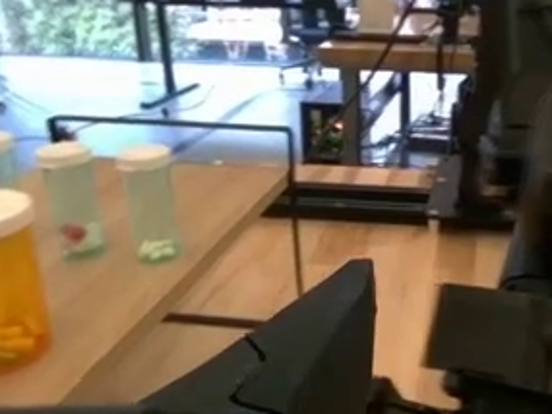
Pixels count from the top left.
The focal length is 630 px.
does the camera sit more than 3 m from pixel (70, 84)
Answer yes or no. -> Yes
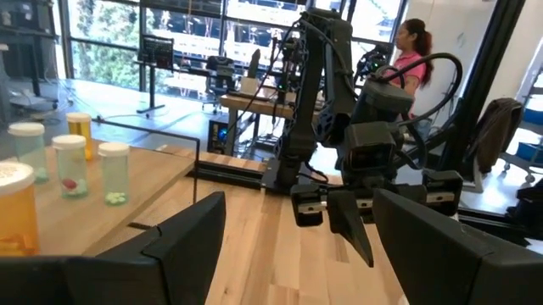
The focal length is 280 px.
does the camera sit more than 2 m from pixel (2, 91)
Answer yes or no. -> Yes
